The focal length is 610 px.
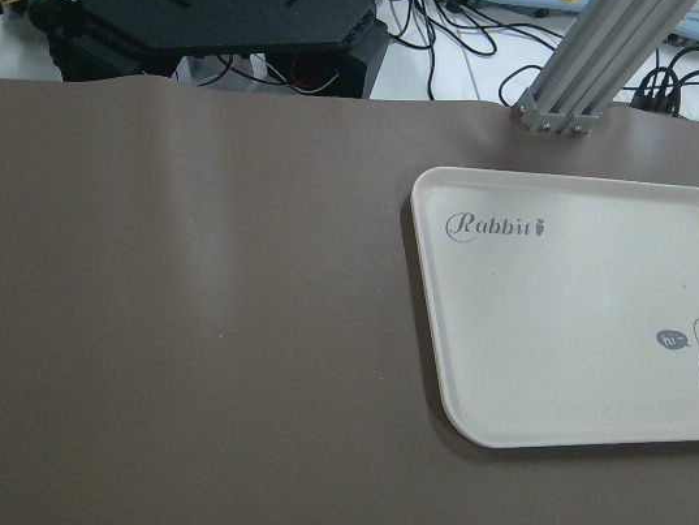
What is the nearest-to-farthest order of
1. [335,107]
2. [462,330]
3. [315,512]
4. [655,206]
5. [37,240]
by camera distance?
[315,512], [37,240], [462,330], [335,107], [655,206]

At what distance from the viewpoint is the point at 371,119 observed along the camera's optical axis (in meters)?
0.51

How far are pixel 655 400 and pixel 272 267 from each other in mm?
293

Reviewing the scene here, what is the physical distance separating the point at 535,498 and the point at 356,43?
39.1cm

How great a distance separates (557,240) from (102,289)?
34.6 centimetres

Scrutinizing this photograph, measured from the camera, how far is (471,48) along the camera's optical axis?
76.2 centimetres

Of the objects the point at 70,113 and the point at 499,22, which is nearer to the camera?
the point at 70,113

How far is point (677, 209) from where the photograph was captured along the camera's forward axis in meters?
0.54

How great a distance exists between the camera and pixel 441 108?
53.4 centimetres

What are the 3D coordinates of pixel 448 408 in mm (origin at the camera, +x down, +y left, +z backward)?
(94, -64, -391)

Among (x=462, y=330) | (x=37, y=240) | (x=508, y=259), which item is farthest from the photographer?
(x=508, y=259)

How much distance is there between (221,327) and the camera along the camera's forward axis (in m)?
0.39

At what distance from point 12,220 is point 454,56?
21.52 inches

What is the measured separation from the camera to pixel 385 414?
38.9 cm

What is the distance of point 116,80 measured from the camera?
461 millimetres

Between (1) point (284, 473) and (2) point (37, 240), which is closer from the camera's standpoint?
(1) point (284, 473)

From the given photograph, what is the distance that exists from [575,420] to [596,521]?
0.07m

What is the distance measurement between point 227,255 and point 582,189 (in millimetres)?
308

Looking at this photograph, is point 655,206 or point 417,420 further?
point 655,206

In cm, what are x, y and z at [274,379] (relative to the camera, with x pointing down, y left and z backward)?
(7.5, 4.8, -38.3)

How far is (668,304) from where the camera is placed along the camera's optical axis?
0.49 meters

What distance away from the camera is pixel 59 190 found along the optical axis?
1.346ft

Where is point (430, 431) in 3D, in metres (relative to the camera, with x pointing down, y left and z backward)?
(0.110, -0.052, -0.391)
